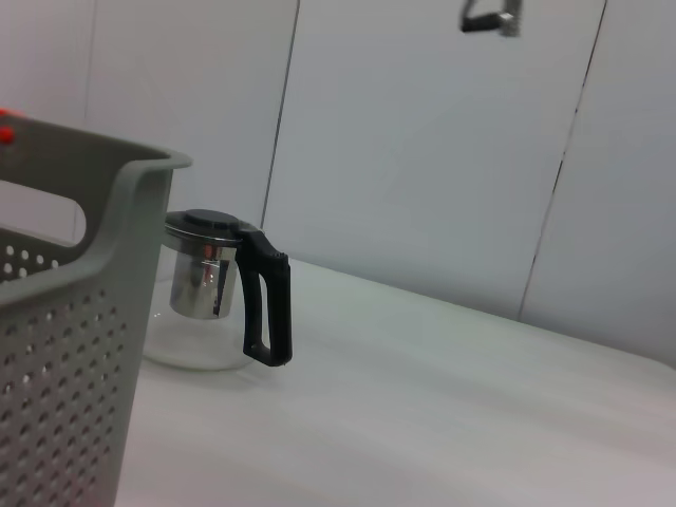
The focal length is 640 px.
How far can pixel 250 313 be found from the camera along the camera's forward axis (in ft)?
1.74

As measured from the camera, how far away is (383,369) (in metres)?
0.62

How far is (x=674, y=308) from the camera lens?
33.09 inches

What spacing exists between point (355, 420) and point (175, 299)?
0.18 metres

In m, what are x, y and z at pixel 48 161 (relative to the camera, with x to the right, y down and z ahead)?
(-0.150, -0.052, 0.344)

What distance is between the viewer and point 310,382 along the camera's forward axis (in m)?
0.56

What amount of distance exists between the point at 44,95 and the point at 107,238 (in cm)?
39.3

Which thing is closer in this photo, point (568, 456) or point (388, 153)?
point (568, 456)

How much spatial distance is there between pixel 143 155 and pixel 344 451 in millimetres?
255

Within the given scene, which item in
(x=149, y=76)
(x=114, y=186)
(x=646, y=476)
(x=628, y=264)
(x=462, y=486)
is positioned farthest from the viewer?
(x=628, y=264)

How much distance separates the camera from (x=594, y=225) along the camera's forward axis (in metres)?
0.85

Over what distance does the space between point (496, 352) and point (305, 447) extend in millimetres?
346

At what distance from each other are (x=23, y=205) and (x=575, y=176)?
648mm

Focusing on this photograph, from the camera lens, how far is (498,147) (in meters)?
0.86

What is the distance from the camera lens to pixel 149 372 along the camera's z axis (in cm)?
51.7

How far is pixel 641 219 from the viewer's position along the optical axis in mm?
829

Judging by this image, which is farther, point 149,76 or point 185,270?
point 149,76

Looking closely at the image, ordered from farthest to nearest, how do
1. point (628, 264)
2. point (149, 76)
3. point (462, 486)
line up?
point (628, 264)
point (149, 76)
point (462, 486)

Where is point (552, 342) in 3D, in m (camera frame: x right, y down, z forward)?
(0.276, 0.106, 0.807)

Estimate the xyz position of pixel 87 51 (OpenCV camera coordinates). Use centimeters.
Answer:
(-22.5, -19.1, 60.0)

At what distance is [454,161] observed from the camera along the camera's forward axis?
0.88 m

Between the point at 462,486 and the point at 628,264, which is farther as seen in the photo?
the point at 628,264

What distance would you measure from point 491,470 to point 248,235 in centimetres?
25.7
